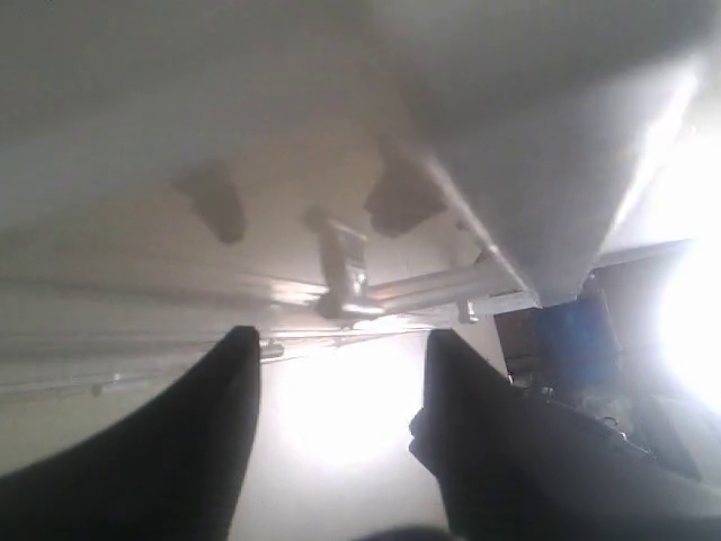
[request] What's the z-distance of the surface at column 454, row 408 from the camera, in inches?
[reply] I'd estimate 3.9 inches.
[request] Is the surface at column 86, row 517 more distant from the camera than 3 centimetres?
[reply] Yes.
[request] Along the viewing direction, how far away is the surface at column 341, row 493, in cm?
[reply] Maybe 52.0 centimetres.
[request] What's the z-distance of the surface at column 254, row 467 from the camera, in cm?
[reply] Roughly 40.2 centimetres.
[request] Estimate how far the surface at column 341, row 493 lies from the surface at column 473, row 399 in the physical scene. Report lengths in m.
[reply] I get 0.479 metres.
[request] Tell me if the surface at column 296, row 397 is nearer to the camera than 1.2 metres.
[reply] Yes.
